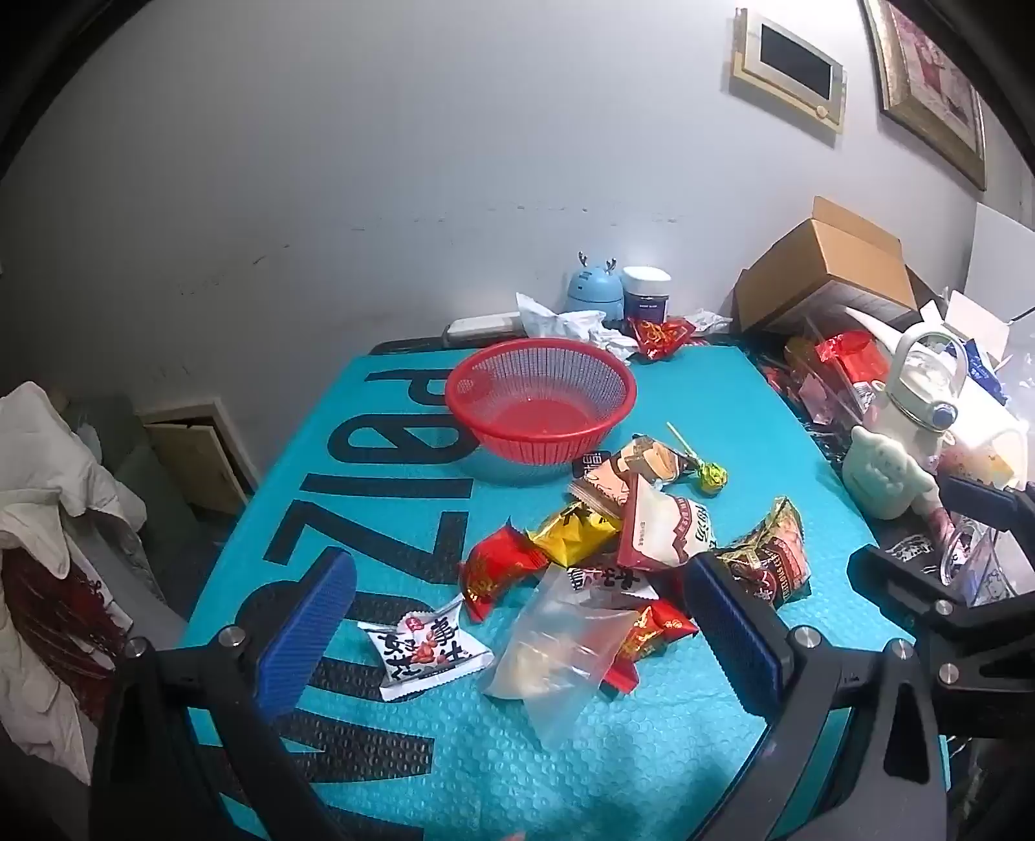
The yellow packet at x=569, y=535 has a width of 0.043 meters.
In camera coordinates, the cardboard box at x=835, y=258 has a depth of 0.338 meters.
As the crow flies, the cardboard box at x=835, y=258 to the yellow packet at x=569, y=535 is 0.476 meters.
